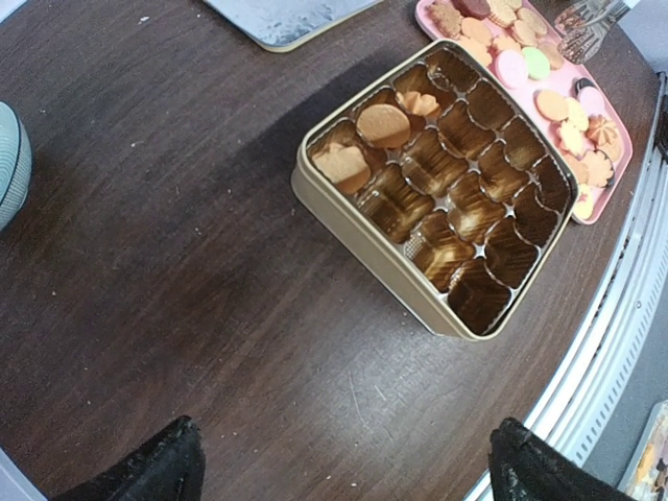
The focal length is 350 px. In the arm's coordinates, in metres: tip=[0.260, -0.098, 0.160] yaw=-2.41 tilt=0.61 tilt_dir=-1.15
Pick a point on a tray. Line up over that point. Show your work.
Tray: pixel (470, 172)
Where the gripper would land: (301, 368)
Error right in the picture ≈ 0.115 m
Error up in the picture ≈ 0.139 m
Picture right, in the arm's axes = (cos(yaw), sin(yaw)) = (cos(-2.41), sin(-2.41)) = (-0.744, -0.668)
Picture up, in the arm's axes = (-sin(yaw), cos(yaw)) = (0.668, -0.744)
Move = error right × picture right + error up × picture up = 0.115 × (-0.744, -0.668) + 0.139 × (0.668, -0.744) = (0.007, -0.180) m
New position = tip + move = (0.260, -0.098) + (0.007, -0.180) = (0.267, -0.278) m
Length of the move = √(0.007² + (-0.180)²) = 0.180 m
Lined up before moving (within 0.02 m)? 0.180 ≥ 0.02, so no
